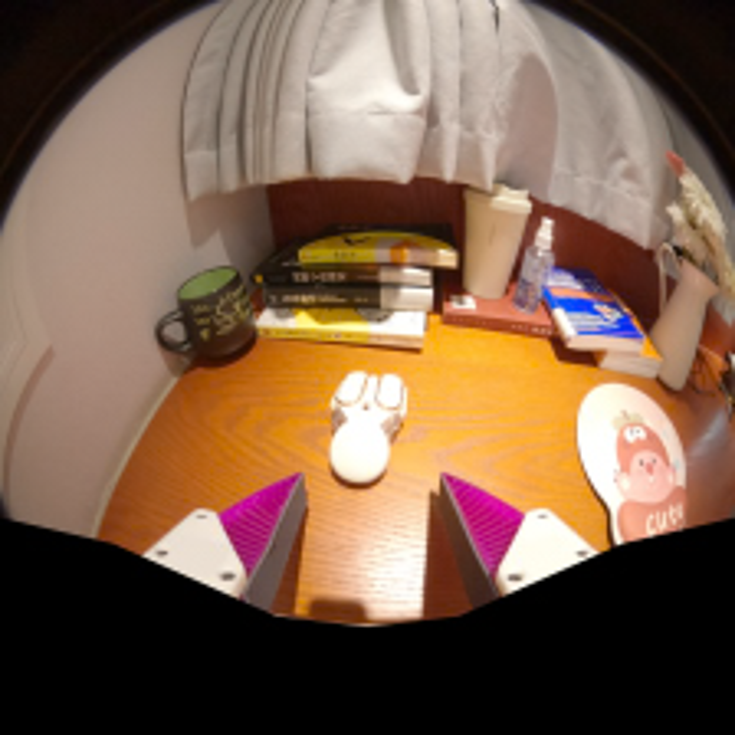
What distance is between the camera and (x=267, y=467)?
8.96 inches

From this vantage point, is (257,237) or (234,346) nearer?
(234,346)

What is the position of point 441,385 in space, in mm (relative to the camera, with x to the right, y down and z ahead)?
(76, 20, 293)

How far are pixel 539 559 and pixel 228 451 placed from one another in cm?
25.7

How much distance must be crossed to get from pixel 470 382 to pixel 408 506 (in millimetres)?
153

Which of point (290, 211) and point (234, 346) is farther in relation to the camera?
point (290, 211)

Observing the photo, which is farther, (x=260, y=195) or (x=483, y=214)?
(x=260, y=195)

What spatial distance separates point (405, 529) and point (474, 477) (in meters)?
0.073

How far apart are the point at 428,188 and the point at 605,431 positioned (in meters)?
0.425

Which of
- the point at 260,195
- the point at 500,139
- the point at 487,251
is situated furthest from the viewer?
the point at 260,195

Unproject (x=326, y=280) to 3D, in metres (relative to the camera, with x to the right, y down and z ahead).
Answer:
(-0.052, -0.108, 0.349)

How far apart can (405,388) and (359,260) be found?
17.8cm

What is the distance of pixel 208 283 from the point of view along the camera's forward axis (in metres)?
0.305

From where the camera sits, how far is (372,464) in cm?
20.1

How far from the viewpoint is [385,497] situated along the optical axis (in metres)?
0.208

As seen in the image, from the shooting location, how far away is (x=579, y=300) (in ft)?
1.088

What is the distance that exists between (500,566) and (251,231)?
518 millimetres

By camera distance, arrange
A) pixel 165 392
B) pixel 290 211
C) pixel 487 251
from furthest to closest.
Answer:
1. pixel 290 211
2. pixel 487 251
3. pixel 165 392

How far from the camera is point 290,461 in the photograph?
0.233 metres

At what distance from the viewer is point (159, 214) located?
0.742 ft

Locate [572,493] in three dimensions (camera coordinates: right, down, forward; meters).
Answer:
(0.183, 0.114, 0.187)

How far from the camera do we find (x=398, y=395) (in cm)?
24.8

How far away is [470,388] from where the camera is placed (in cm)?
28.7
